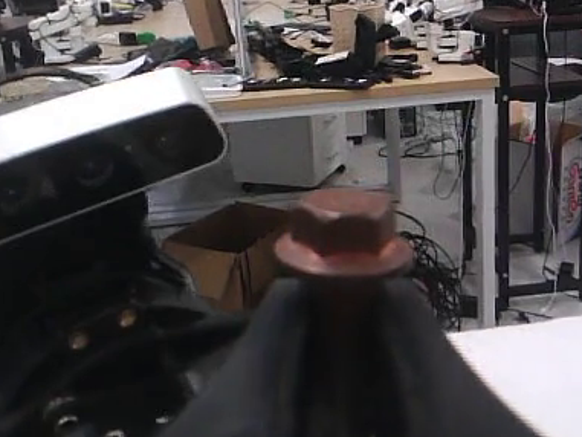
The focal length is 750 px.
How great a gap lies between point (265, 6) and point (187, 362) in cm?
306.0

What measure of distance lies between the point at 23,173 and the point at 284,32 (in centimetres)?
224.3

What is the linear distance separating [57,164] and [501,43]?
1908 mm

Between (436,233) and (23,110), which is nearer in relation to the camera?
(23,110)

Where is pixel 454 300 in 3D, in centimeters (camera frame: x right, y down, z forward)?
(45.3, 22.5, 208.9)

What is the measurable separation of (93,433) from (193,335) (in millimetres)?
34

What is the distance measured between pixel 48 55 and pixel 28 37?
0.12 meters

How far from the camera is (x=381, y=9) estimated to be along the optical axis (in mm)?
1935

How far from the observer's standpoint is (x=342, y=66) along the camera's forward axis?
1.84m

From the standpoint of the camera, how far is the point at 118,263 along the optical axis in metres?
0.22

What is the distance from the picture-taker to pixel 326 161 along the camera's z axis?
3153 mm

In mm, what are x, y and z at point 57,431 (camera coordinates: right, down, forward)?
(-54, 49, 188)

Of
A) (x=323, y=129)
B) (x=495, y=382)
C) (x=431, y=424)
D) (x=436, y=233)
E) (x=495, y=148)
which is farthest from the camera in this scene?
(x=323, y=129)

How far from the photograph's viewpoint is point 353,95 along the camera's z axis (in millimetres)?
1742

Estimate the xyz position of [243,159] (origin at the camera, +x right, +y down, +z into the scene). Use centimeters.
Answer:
(-19.8, -24.5, 312.9)

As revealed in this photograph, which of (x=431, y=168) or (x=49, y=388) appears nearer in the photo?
(x=49, y=388)

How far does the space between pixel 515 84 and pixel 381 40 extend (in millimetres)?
453

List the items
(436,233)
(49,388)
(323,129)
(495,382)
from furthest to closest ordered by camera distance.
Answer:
(323,129) > (436,233) > (495,382) > (49,388)

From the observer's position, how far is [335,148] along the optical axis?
10.674 ft

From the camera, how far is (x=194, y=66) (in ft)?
6.80

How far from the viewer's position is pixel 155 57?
2156 millimetres

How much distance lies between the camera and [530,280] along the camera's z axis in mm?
2304
